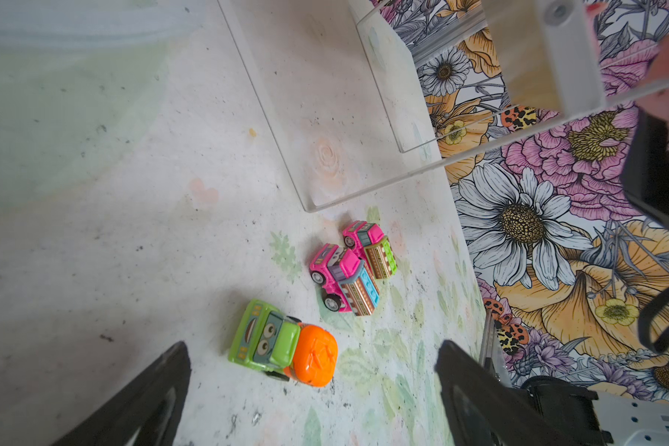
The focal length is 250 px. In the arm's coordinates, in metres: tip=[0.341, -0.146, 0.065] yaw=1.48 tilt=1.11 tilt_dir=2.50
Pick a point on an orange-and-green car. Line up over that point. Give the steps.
Orange-and-green car: pixel (283, 347)
Going straight down, the gripper lands at: (254, 354)
Offset right in the picture ~ 0.010 m
Offset up in the picture ~ 0.002 m
Picture right, in the arm's axes = (cos(yaw), sin(yaw)) = (cos(1.48), sin(1.48)) = (0.091, 0.996)
Picture up, in the arm's axes = (-sin(yaw), cos(yaw)) = (-0.996, 0.091)
Move = offset right * picture right + offset up * picture up = 0.010 * (0.091, 0.996) + 0.002 * (-0.996, 0.091) = (-0.001, 0.010) m
Target = tip + move = (0.341, -0.146) + (-0.001, 0.010) = (0.340, -0.136) m
Distance to move = sqrt((-0.001)**2 + 0.010**2) = 0.010 m
Already lined up (within 0.02 m)? 0.010 < 0.02, so yes
